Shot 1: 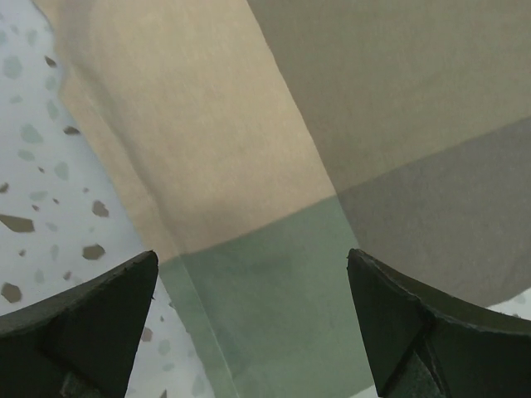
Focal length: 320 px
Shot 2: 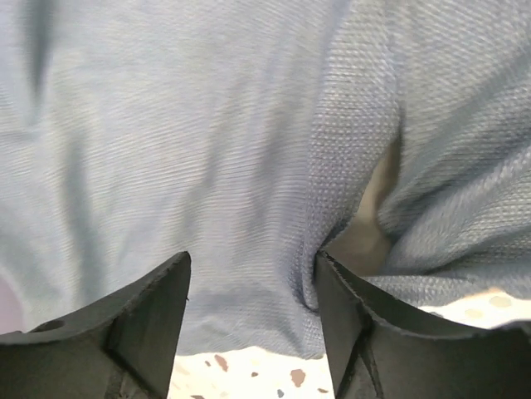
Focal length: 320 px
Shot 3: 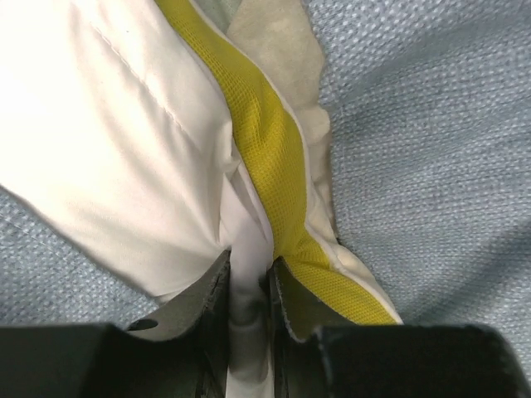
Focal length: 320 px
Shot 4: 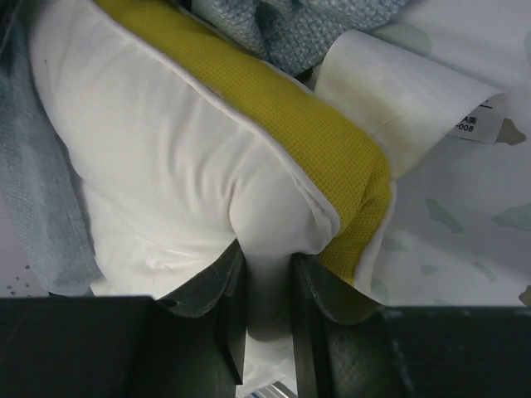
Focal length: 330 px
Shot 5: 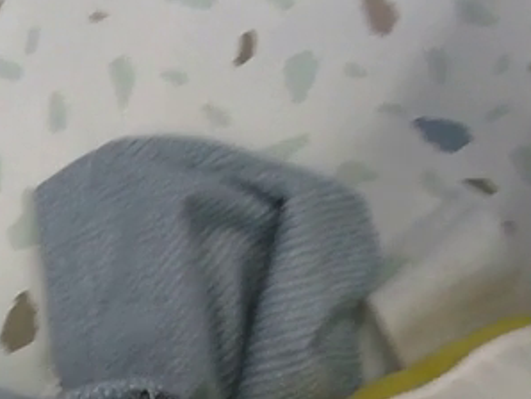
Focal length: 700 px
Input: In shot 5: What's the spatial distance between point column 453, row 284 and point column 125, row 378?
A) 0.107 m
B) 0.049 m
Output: A) 0.107 m
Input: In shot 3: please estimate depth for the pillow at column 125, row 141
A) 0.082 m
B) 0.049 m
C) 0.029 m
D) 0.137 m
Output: D) 0.137 m
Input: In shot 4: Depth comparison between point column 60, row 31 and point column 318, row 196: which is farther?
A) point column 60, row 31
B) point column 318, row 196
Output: A) point column 60, row 31
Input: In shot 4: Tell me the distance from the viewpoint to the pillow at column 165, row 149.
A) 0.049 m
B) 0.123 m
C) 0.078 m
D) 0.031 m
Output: B) 0.123 m
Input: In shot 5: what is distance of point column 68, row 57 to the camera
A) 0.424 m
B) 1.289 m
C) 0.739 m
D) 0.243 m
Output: D) 0.243 m
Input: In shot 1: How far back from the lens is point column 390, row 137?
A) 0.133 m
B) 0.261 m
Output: B) 0.261 m
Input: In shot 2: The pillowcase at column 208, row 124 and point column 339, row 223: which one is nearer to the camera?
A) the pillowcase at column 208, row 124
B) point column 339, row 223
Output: B) point column 339, row 223
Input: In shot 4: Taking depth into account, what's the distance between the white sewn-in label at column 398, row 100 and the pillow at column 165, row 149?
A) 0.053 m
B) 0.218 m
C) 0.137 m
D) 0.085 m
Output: D) 0.085 m
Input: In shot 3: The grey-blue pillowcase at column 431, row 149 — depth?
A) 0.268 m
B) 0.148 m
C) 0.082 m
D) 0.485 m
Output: B) 0.148 m
